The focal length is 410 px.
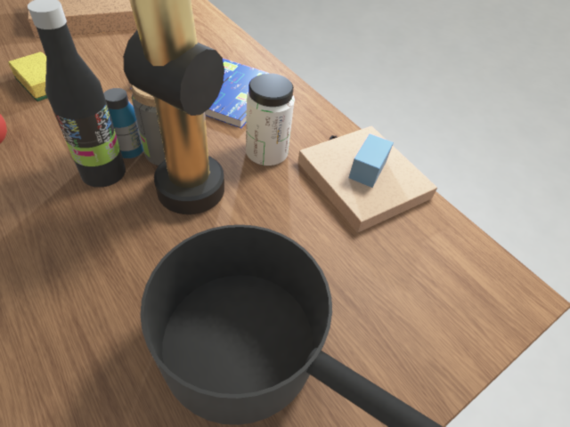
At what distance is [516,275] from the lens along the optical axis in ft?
1.74

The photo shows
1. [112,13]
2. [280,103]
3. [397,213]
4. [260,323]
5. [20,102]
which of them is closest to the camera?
[260,323]

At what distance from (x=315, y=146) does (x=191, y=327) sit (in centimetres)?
32.1

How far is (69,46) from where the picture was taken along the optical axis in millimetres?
435

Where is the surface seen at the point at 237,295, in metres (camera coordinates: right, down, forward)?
(-0.055, 0.095, 0.474)

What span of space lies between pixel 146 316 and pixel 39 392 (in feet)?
0.47

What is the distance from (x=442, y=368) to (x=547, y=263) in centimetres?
158.6

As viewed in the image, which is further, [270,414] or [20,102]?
[20,102]

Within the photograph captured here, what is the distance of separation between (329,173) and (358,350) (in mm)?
248

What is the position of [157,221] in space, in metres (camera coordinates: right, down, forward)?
(-0.166, 0.011, 0.536)

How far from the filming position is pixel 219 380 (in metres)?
0.41

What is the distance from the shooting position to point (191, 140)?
47.5 cm

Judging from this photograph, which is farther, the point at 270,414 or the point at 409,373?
the point at 409,373

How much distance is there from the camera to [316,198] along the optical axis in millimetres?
586

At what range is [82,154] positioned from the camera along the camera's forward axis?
519 millimetres

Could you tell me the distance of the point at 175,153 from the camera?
487mm

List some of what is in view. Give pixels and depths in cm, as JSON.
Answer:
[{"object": "box", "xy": [360, 197], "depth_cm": 56.0}, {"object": "jar", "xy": [269, 118], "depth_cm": 54.7}, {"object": "bottle", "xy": [77, 100], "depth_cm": 46.2}, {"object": "sponge", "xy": [31, 74], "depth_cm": 66.5}]

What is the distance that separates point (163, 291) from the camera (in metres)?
0.41
